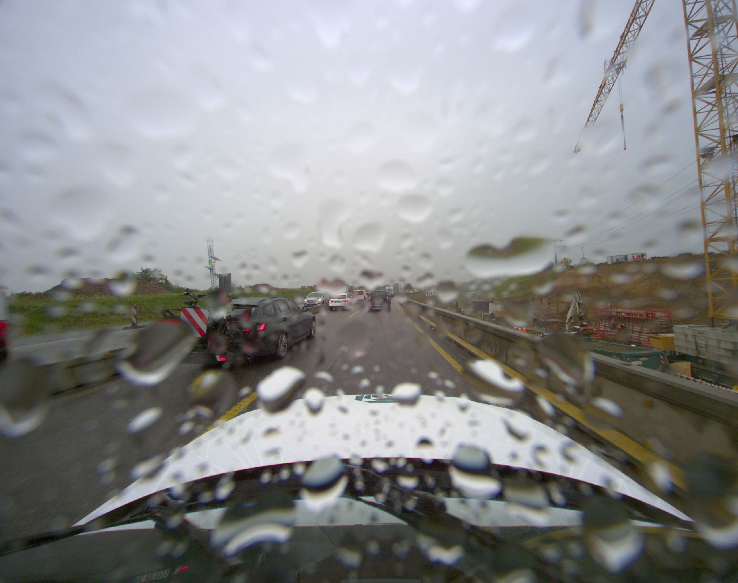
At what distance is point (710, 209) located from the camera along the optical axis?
59.9 feet

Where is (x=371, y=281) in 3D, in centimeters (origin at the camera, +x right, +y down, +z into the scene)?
(-17, -63, 2054)

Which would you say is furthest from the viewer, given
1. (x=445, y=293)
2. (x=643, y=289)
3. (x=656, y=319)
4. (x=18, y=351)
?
(x=643, y=289)

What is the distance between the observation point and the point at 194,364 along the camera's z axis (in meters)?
4.48

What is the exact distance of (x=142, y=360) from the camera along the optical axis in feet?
13.9

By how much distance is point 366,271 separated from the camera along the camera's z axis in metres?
20.5

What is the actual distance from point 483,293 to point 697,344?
1778 centimetres

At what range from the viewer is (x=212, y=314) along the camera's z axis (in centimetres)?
473

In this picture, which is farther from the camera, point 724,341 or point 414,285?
point 724,341

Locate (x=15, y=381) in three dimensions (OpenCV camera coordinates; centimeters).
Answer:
(-524, 132, 404)

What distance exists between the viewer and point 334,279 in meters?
22.2

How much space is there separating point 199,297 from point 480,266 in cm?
1229

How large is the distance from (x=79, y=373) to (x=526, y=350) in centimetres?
742

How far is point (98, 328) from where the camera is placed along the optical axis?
4054mm

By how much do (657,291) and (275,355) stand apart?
79709 mm

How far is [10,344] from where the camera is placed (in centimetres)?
460

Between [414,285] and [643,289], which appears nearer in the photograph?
[414,285]

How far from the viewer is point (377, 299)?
66.9 ft

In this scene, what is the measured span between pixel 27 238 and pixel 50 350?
6.59 feet

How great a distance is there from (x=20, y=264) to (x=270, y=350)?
15.0 feet

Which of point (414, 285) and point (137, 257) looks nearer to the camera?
point (137, 257)

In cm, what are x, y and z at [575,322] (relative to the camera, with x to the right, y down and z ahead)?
(2250, 361, 3090)

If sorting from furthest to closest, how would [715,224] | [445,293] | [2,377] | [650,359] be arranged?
[715,224]
[650,359]
[445,293]
[2,377]
